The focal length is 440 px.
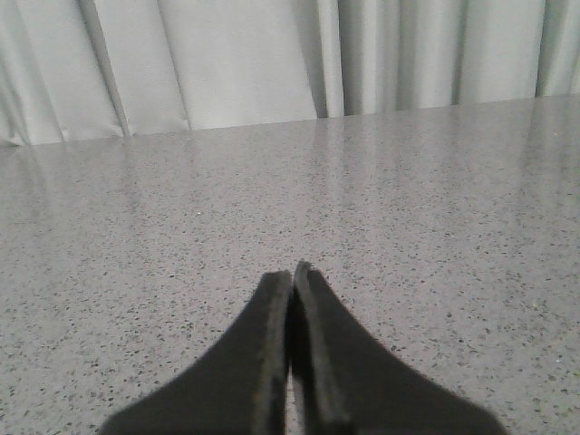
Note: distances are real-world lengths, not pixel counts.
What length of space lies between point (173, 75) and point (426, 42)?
37.5cm

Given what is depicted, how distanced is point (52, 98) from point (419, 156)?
49.3 cm

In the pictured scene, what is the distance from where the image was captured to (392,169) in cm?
45.2

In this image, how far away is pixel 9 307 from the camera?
0.276 m

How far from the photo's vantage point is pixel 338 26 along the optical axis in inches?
25.49

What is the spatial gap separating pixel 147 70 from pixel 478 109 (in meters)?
0.477

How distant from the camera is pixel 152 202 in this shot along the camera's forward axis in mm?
415

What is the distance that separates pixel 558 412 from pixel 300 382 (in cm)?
14.6

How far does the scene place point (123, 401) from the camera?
0.201 metres

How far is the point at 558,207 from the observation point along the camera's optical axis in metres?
0.345

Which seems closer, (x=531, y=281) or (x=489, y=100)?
(x=531, y=281)

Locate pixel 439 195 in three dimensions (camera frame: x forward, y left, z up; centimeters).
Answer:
(38.3, -12.8, 0.2)

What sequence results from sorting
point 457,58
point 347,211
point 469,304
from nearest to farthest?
point 469,304 < point 347,211 < point 457,58

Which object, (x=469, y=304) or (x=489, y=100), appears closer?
(x=469, y=304)

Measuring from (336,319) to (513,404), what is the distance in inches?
5.49

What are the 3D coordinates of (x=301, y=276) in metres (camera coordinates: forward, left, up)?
(0.115, -0.003, -0.021)

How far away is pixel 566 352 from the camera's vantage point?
209 mm

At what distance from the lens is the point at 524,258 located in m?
0.284

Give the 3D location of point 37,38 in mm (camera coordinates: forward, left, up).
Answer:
(579, 327, 205)

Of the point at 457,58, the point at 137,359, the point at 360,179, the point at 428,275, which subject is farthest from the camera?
the point at 457,58

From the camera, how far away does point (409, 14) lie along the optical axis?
0.671 meters

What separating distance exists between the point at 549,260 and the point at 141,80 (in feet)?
1.764

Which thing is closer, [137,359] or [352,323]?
[352,323]
